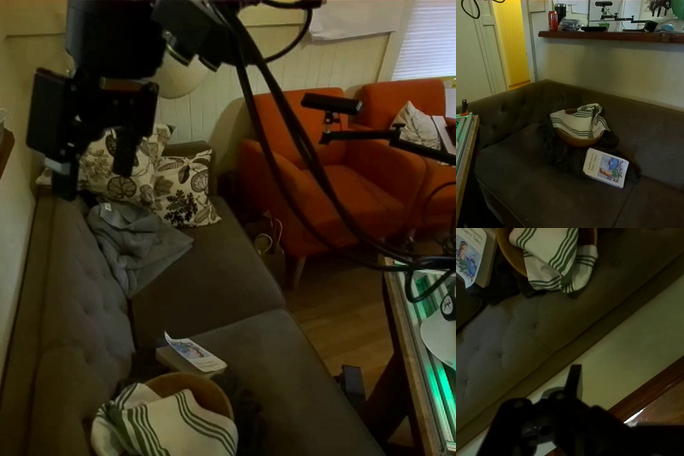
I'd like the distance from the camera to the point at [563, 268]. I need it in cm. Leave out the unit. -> 67.1
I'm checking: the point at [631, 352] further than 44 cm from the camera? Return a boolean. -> true
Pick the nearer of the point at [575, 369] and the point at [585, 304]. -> point at [575, 369]
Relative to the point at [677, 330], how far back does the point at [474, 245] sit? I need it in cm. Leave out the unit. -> 11.8
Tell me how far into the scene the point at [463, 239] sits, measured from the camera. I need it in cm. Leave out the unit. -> 76.1
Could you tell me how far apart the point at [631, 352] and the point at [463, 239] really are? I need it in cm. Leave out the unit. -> 61.4
